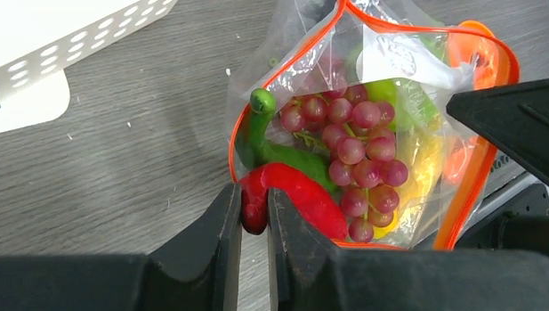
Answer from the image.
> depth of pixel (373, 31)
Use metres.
0.196 metres
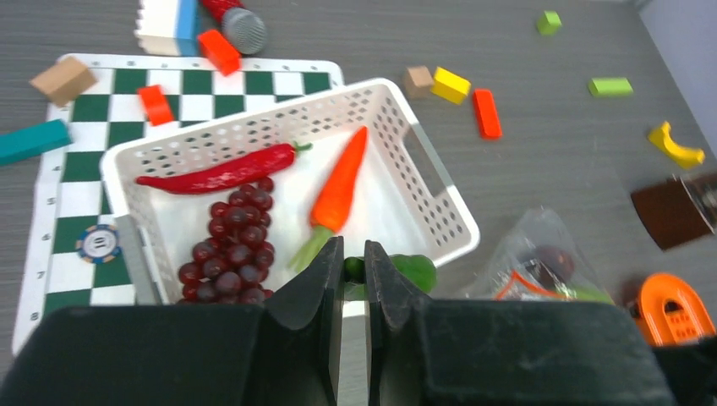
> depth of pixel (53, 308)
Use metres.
0.331 metres
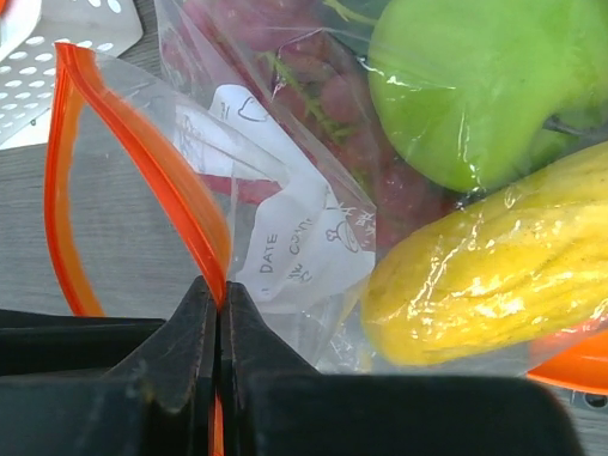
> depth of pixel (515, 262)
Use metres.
0.164 metres
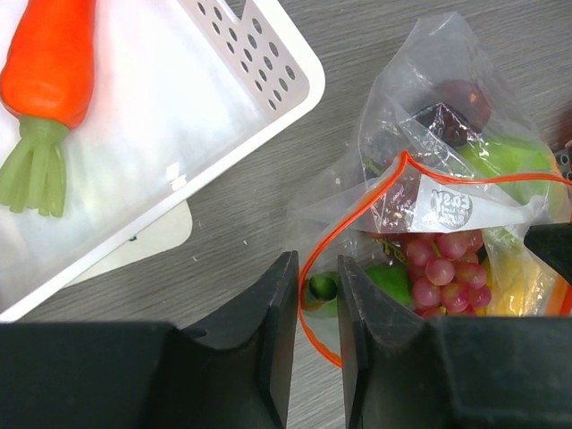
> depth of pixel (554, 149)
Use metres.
0.329 metres
